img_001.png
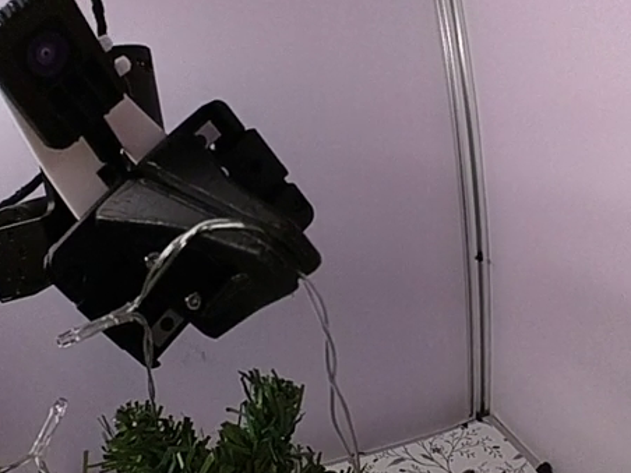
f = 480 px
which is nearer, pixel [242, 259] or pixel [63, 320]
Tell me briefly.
Depth-wise, of pixel [242, 259] and pixel [63, 320], the nearer is pixel [242, 259].
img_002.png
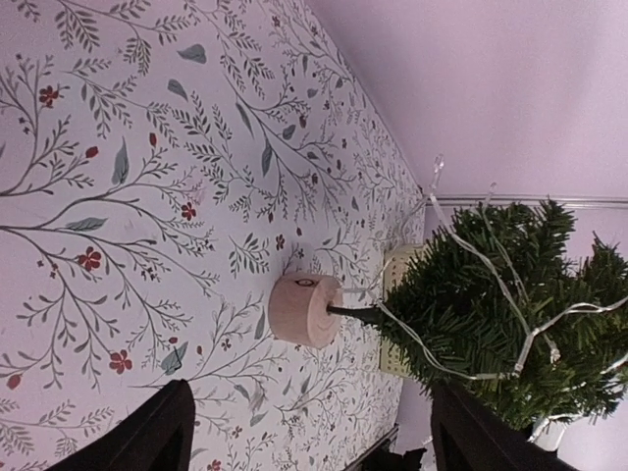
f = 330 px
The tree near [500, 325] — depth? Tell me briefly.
The tree near [500, 325] is at a depth of 21.1cm.
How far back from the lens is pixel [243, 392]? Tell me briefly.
In this image, the depth of pixel [243, 392] is roughly 31.1cm.
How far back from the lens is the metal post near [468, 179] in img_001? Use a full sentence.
Along the camera's viewing axis, the metal post near [468, 179] in img_001 is 68.7cm out.
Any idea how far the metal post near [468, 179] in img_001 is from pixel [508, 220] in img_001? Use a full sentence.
The segment joining the metal post near [468, 179] in img_001 and pixel [508, 220] in img_001 has a length of 9.5cm.
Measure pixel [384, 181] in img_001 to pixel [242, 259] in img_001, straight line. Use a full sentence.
The Euclidean distance from pixel [384, 181] in img_001 to pixel [242, 259] in img_001 measures 58.0cm.
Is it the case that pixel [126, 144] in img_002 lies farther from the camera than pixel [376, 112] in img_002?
No.
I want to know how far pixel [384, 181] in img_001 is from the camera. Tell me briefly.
Measured from the camera, pixel [384, 181] in img_001 is 68.1cm away.
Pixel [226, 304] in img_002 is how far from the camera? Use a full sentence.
Pixel [226, 304] in img_002 has a depth from the camera of 29.2cm.
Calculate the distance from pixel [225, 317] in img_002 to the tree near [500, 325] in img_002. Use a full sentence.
Going straight from pixel [225, 317] in img_002 to the tree near [500, 325] in img_002 covers 23.1cm.
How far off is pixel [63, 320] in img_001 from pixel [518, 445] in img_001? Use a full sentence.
The 3D distance between pixel [518, 445] in img_001 and pixel [63, 320] in img_001 comes to 71.3cm.
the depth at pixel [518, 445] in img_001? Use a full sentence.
The camera sees pixel [518, 445] in img_001 at a depth of 63.8cm.
